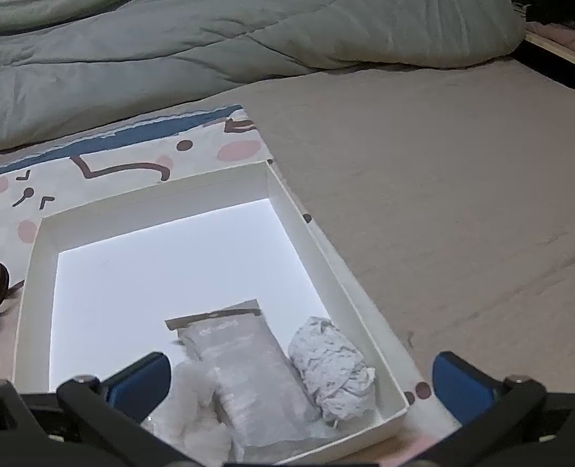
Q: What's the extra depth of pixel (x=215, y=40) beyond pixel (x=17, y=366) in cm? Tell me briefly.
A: It's 46.5 cm farther away.
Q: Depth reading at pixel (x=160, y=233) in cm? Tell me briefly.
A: I'd estimate 43.0 cm.
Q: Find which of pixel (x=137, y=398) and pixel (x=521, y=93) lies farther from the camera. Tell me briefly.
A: Pixel (x=521, y=93) is more distant.
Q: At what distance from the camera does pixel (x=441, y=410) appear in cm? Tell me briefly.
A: It's 25.3 cm away.
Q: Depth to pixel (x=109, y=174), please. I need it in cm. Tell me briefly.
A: Depth: 52.3 cm.
